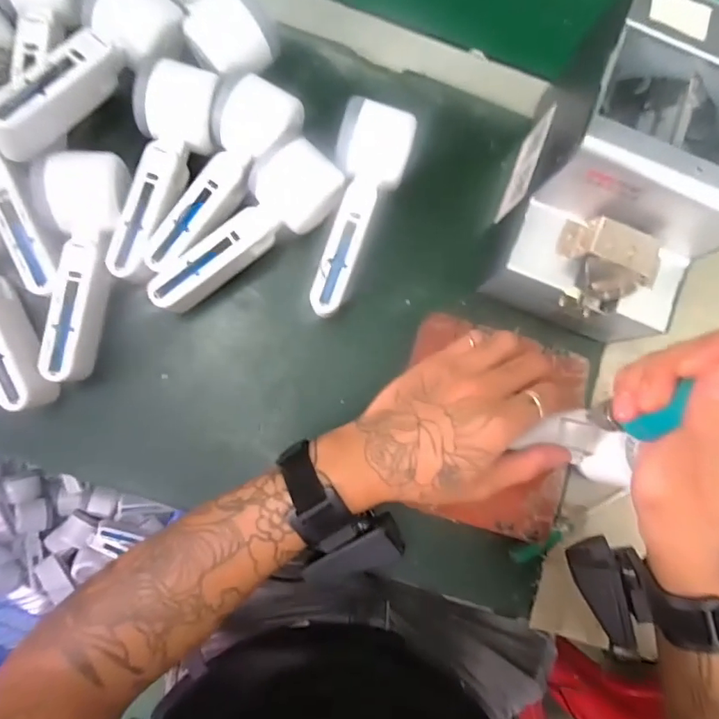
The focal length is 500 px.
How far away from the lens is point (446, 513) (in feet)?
1.176

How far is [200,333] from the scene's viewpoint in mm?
400

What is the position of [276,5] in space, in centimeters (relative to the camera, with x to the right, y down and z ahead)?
(-6.8, -29.0, 40.7)

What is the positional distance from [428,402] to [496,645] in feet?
1.211

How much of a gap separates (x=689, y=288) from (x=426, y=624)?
43.1cm

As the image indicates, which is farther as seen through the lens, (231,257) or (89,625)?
(231,257)

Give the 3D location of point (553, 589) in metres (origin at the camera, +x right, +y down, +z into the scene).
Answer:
(0.155, 0.183, 0.396)

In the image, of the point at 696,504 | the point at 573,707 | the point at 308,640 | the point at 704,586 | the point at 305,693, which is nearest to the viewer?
the point at 696,504

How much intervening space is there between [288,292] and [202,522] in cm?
18.2

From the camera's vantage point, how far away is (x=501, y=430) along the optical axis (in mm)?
302

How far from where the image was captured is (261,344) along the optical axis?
0.397 metres

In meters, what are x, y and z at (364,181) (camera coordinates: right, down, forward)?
(0.003, -0.132, 0.367)

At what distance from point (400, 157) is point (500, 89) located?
139 mm

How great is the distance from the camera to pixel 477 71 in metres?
0.433

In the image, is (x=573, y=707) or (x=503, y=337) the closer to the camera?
(x=503, y=337)

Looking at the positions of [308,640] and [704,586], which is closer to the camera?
[704,586]

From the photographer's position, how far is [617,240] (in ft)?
1.048

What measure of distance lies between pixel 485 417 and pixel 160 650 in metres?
0.245

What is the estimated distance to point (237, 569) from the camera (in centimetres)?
31.2

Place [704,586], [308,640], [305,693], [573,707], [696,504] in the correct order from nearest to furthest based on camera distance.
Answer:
[696,504]
[704,586]
[305,693]
[308,640]
[573,707]

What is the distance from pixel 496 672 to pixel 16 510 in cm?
80.0

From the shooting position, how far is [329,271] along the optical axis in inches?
14.47

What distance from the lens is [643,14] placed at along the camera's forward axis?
0.945 feet
